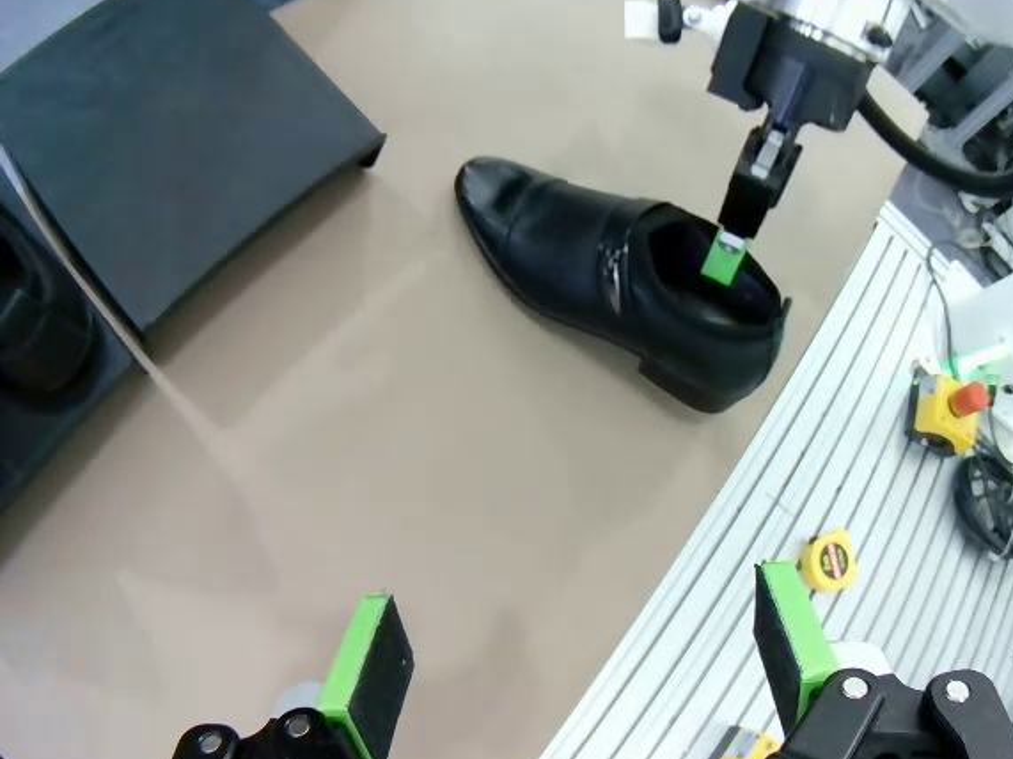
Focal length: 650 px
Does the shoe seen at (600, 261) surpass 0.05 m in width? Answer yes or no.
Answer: yes
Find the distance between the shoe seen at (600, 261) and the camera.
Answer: 0.411 m
